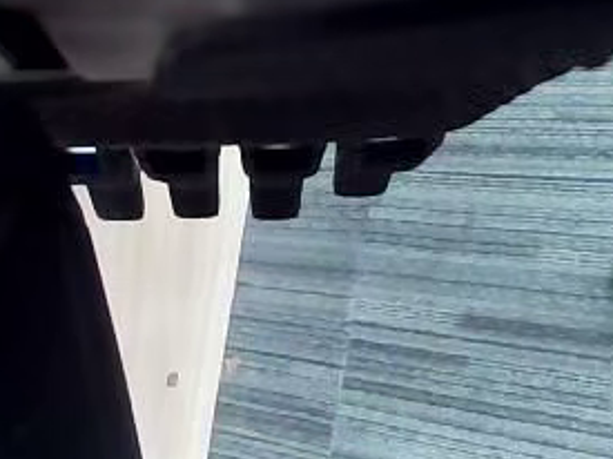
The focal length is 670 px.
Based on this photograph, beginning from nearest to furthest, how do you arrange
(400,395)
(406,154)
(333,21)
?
1. (333,21)
2. (406,154)
3. (400,395)

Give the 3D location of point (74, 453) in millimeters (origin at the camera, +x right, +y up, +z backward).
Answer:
(-22, -21, -60)

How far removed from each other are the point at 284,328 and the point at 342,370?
2.63 inches

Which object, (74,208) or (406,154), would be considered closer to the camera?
(74,208)

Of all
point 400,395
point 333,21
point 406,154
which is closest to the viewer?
point 333,21

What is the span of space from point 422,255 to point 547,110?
0.152 m

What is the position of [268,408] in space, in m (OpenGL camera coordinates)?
(-0.035, -0.170, -0.627)

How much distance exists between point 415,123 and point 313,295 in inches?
21.91

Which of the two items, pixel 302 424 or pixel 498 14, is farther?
pixel 302 424

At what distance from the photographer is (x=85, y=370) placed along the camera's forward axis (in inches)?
2.47

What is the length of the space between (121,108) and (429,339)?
561mm

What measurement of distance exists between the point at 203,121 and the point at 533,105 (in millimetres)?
578

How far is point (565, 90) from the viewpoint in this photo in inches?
23.81

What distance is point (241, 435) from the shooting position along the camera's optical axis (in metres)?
0.630

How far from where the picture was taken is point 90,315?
0.066 m

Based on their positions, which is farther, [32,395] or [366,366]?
[366,366]

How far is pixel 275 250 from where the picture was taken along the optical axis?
0.648m

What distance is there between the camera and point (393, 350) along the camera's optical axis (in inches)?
23.94

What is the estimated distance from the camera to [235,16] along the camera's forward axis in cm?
5.2

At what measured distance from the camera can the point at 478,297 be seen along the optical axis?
598 millimetres

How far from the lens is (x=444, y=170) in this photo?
2.035 ft

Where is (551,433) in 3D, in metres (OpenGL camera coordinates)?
(0.197, -0.167, -0.568)

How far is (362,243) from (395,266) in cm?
3.6
